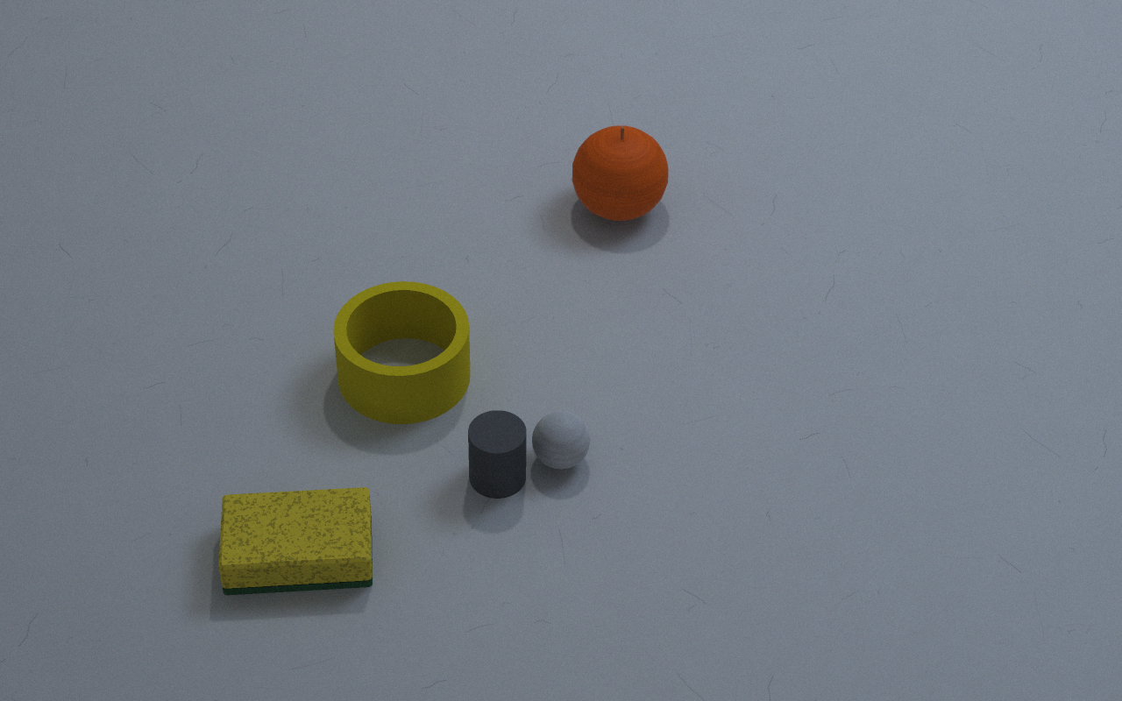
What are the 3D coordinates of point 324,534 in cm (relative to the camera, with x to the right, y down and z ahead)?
(-15.0, 11.7, 116.3)

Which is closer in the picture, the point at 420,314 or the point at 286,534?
the point at 286,534

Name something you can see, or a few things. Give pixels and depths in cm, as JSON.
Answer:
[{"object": "sponge", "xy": [295, 541], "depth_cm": 115.9}, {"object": "ball", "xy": [561, 440], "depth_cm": 121.7}]

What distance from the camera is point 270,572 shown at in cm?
115.1

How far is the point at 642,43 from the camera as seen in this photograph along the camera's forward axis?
159.5 centimetres

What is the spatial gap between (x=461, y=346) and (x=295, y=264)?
0.635 ft

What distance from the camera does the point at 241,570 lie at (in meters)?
1.146

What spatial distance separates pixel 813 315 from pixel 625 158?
0.601 feet

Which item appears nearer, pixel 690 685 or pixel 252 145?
pixel 690 685

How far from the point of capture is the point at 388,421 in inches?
50.00

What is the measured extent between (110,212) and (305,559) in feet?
1.344

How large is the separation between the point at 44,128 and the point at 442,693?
2.122 feet

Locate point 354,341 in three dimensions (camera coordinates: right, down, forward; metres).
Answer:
(-0.146, -0.007, 1.300)

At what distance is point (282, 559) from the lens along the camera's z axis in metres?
1.148

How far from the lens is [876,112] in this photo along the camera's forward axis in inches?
60.30

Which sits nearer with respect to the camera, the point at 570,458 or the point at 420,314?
the point at 570,458

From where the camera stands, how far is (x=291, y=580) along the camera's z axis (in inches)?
45.59

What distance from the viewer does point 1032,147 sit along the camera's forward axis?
150.2cm
